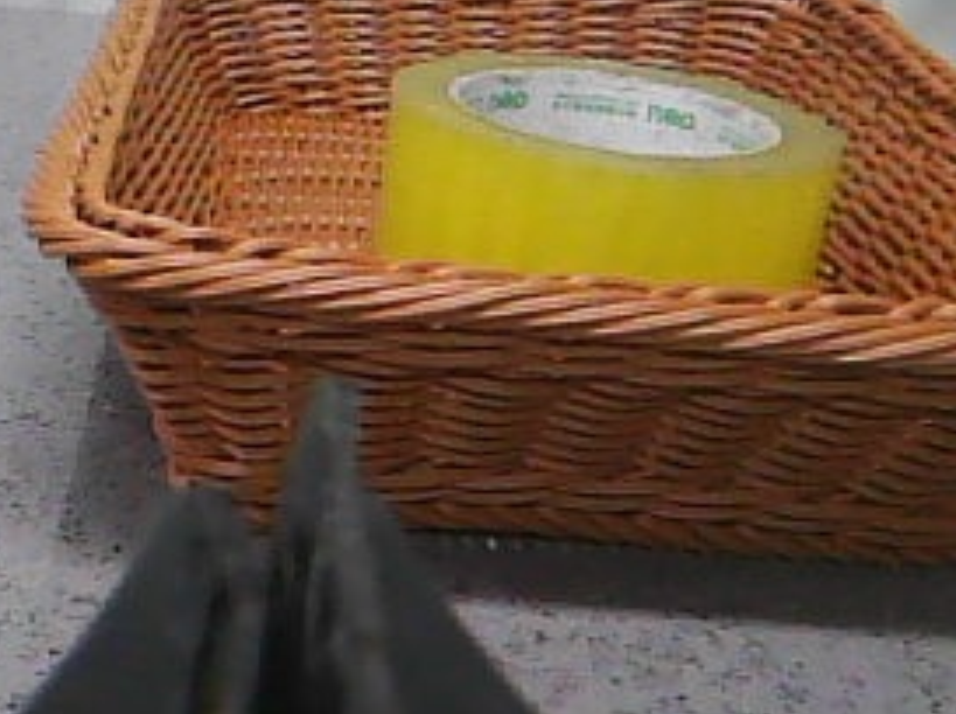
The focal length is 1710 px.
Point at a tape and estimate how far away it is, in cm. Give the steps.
Position in the image: (534, 162)
Edge pixels: (385, 146), (830, 195)
Span in pixels = √((830 − 385)² + (195 − 146)²) = 448 px
Physical span ≈ 10.4 cm
Distance from the camera = focal length × physical span / span in pixels = 1710 × 10.4 / 448 = 39.7 cm
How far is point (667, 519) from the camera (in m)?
0.340
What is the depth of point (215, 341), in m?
0.309
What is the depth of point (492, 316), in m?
0.294
